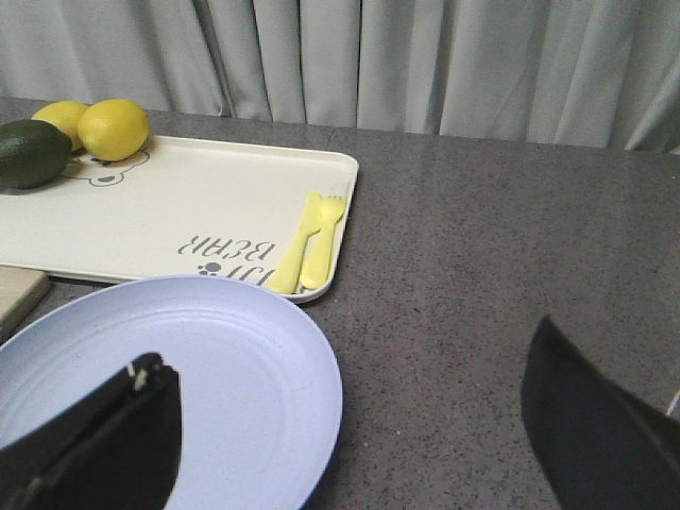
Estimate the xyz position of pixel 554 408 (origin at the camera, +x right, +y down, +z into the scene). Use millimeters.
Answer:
(41, 31, 100)

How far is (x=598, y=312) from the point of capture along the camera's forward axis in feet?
1.385

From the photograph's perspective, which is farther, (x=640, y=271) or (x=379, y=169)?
(x=379, y=169)

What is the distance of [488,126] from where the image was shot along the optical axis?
686mm

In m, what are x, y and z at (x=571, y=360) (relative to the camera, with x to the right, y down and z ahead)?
(0.045, 0.023, 0.101)

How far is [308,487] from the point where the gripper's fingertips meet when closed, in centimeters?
17.7

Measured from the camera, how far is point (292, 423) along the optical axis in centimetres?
32.3

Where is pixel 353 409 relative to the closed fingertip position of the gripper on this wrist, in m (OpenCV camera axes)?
(0.008, 0.076, 0.224)

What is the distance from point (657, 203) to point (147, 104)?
65.5 cm

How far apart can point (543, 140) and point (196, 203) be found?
451 mm

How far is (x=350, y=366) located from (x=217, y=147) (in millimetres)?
363

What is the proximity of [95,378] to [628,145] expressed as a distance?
0.666m

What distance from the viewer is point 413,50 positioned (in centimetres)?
64.4

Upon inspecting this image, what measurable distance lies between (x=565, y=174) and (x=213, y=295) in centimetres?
43.9

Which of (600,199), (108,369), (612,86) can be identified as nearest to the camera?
(108,369)

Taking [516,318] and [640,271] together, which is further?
[640,271]

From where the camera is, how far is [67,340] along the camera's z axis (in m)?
0.364

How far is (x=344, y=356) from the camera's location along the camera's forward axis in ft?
1.239

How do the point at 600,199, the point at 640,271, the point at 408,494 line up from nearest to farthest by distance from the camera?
the point at 408,494, the point at 640,271, the point at 600,199

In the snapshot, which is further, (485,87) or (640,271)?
(485,87)

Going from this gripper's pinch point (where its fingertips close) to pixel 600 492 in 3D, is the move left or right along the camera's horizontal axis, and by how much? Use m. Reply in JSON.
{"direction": "right", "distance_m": 0.040}

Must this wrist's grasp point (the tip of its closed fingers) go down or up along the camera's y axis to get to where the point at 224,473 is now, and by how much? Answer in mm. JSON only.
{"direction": "down", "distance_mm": 100}

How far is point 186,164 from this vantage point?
60.4 centimetres

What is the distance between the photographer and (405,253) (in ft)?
1.576

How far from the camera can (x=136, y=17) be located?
2.202 feet

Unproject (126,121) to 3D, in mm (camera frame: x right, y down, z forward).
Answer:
(-229, -132, 576)
